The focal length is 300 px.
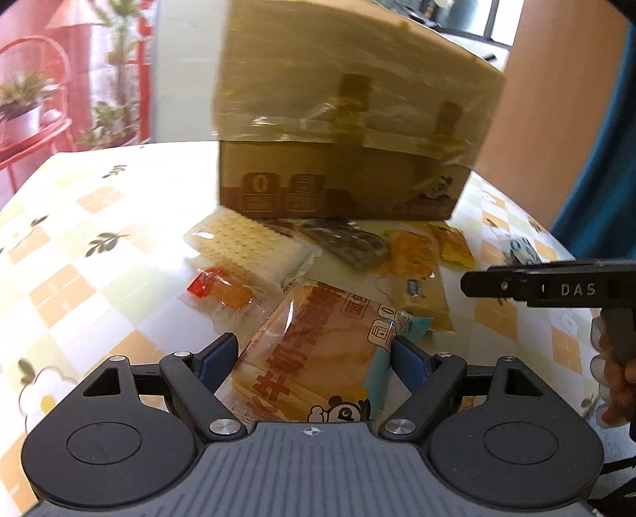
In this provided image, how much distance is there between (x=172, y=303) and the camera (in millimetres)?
190

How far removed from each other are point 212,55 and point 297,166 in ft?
4.791

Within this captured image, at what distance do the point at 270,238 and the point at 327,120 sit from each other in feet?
0.362

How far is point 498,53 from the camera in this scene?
0.908m

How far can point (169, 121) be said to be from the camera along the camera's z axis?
1.337m

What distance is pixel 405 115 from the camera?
24.1 centimetres

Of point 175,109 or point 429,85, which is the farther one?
point 175,109

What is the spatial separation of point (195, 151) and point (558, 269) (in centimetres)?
43.6

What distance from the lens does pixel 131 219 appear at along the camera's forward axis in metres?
0.247

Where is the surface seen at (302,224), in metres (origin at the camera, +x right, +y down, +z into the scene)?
(-0.011, -0.040, 0.287)

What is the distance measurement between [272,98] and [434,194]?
8.60 inches

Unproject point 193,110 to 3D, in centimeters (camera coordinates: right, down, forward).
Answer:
(-64.8, -83.8, 135.3)

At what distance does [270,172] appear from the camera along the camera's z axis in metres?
0.250

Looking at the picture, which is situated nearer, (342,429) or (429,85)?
(342,429)

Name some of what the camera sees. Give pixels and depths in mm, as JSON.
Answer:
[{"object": "dark wrapped snack", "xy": [350, 243], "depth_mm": 273}, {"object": "cracker pack", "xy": [247, 247], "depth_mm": 219}, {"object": "small orange jelly pack", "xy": [223, 290], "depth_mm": 198}]

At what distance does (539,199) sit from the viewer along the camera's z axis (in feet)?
1.638

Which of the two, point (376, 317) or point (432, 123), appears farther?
point (432, 123)

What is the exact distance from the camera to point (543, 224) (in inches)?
19.58
